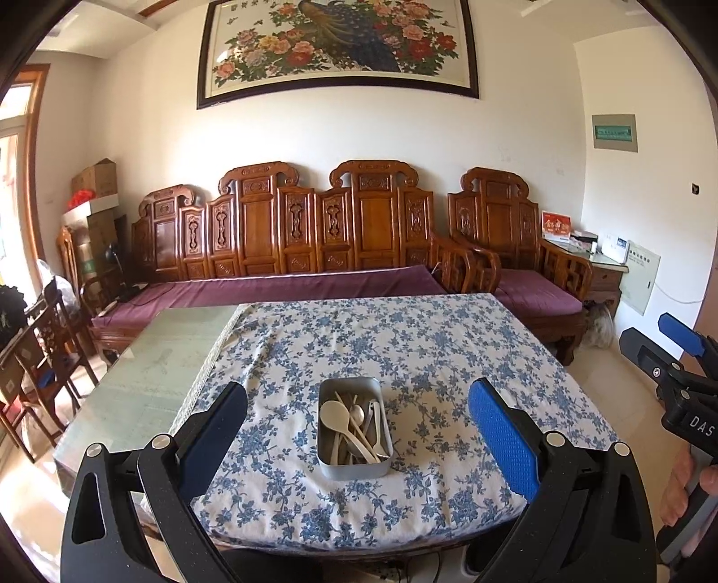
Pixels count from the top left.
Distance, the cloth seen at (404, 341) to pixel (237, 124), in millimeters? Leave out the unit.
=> 1628
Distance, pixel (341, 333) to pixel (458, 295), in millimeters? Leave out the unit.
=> 511
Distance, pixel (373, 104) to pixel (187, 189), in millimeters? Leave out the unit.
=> 1303
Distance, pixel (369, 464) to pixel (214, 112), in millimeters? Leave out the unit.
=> 1984
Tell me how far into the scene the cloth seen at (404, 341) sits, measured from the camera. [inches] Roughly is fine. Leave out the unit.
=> 30
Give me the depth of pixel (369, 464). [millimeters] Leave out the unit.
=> 378
